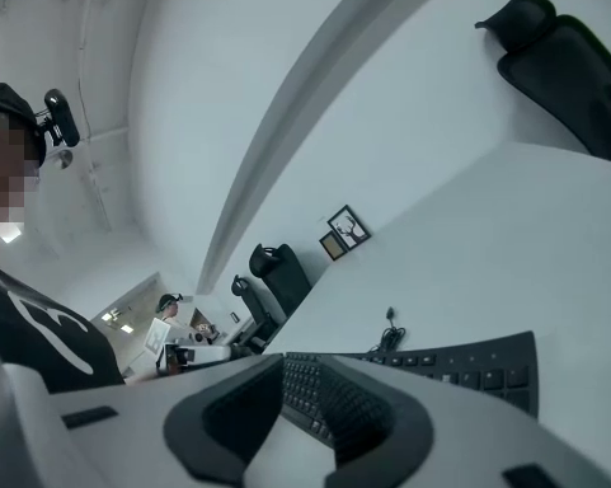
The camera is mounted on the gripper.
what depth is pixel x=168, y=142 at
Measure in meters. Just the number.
1.180

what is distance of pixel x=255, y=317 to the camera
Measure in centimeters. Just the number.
174.4

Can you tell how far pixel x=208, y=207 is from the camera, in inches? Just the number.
50.5

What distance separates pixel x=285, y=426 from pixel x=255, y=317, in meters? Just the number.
1.643

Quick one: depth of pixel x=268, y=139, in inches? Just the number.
36.5

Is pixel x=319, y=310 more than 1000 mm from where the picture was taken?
No

